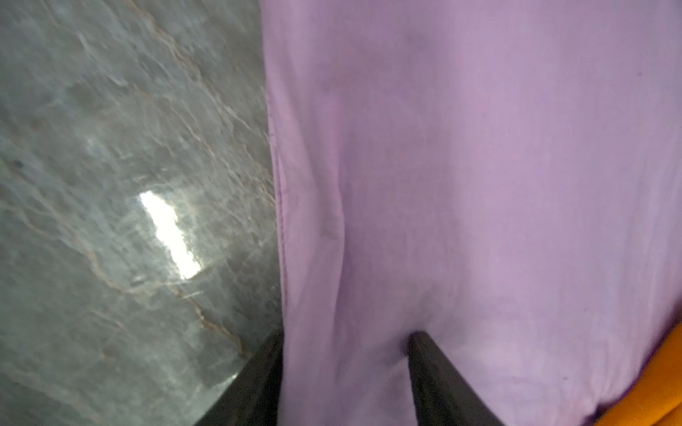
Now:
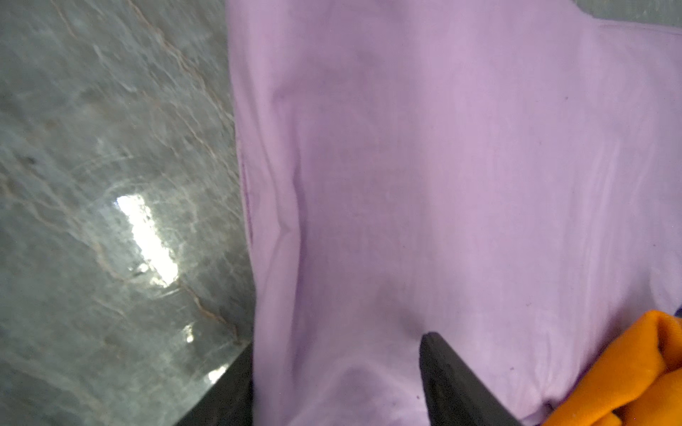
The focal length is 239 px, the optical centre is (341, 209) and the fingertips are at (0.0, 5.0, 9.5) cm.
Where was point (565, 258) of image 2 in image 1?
[627, 258]
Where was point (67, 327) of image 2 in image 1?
[64, 339]
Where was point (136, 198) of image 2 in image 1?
[131, 202]
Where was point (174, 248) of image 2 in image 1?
[173, 255]
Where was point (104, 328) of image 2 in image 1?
[103, 340]
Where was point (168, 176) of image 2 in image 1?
[163, 178]
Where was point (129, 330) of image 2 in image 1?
[128, 342]
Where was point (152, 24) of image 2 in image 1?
[141, 8]
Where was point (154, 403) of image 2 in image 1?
[157, 417]
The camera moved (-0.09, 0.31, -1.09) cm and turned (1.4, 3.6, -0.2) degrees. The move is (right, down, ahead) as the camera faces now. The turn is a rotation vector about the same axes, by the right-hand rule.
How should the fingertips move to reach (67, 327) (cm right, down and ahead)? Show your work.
Same point in image 1: (64, 339)
Lens distortion: small
Without the rotation = (64, 339) rotated by (-1.4, -3.6, 0.2) degrees = (21, 357)
Shift in x = 21 − 67 = -46 px
Pixels from centre = 21 − 341 = -320 px
Depth = (focal length × move right − pixels from centre × move ahead) ÷ shift = (239 × (-0.09) − (-320) × (-1.09)) ÷ (-46) = (-21.51 − 348.8) ÷ (-46) = -370.31 ÷ (-46) = 8.1 cm
Right of the camera ≈ -9.4 cm
Down from the camera ≈ 3.7 cm
Offset = (right, down, depth) − fingertips = (-9.4, 3.7, 8.1) − (0.0, 5.0, 9.5) = (-9.4, -1.3, -1.4) cm
Between the fingers? no
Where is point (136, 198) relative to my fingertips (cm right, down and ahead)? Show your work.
Same point in image 1: (131, 202)
Lens distortion: small
Without the rotation = (131, 202) rotated by (-1.4, -3.6, 0.2) degrees = (103, 207)
Shift in x = 103 − 136 = -33 px
Pixels from centre = 103 − 341 = -238 px
Depth = (focal length × move right − pixels from centre × move ahead) ÷ shift = (239 × (-0.09) − (-238) × (-1.09)) ÷ (-33) = (-21.51 − 259.42) ÷ (-33) = -280.93 ÷ (-33) = 8.5 cm
Right of the camera = (x − centre x) × depth ÷ focal length = (136 − 341) × 8.5 ÷ 239 = -7.3 cm
Down from the camera = (y − centre y) × depth ÷ focal length = (198 − 209) × 8.5 ÷ 239 = -0.4 cm
Offset = (right, down, depth) − fingertips = (-7.3, -0.4, 8.5) − (0.0, 5.0, 9.5) = (-7.3, -5.4, -1.0) cm
Between the fingers? no
